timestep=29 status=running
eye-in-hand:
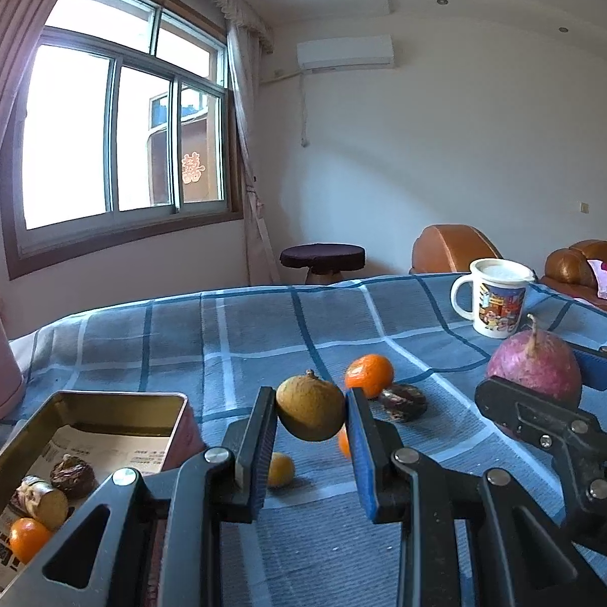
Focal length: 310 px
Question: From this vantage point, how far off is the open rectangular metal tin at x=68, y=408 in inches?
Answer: about 8.6 inches

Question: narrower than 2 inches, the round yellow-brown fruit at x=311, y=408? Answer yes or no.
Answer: yes

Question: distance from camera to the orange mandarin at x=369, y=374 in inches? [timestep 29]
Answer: about 10.8 inches

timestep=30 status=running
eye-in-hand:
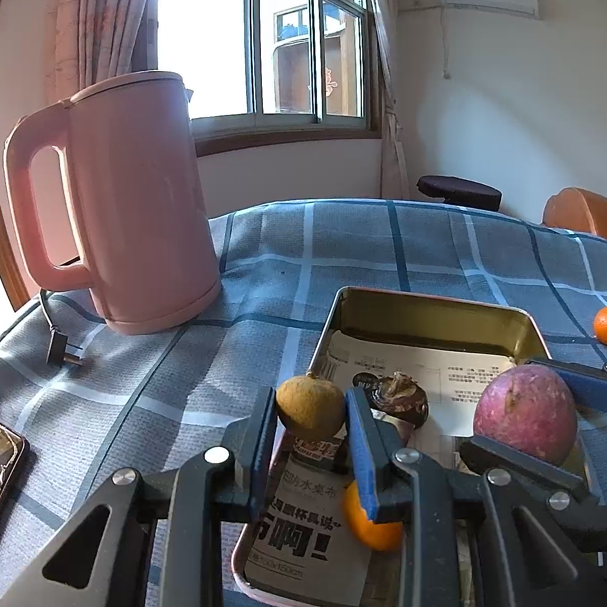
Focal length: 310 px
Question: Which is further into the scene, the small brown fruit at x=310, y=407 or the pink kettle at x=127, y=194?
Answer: the pink kettle

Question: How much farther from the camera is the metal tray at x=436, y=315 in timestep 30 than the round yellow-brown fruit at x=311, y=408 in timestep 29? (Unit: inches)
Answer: 4.4 inches

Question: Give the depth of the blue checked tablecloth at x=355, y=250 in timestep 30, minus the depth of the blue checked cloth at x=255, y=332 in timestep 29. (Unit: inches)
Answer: -2.2 inches

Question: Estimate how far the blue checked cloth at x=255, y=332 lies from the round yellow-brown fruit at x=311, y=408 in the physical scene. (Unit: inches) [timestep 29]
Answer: about 11.7 inches

